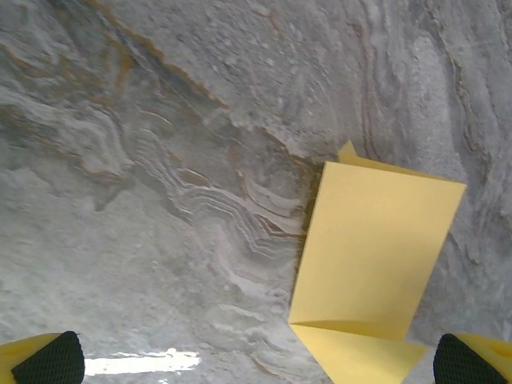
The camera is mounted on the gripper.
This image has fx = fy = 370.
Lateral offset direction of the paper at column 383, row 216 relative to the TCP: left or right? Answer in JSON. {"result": "right"}
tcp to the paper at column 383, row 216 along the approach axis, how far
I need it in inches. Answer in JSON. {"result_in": 4.6}
